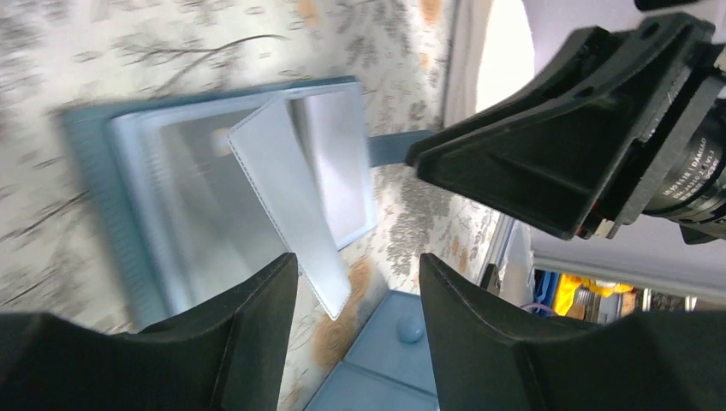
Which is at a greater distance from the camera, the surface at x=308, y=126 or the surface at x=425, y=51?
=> The surface at x=425, y=51
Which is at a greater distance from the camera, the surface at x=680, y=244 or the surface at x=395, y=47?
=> The surface at x=680, y=244
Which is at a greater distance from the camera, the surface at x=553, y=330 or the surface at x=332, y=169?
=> The surface at x=332, y=169
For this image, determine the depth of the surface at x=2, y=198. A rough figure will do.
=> 0.11 m
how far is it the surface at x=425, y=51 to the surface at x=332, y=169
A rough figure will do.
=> 0.16 m
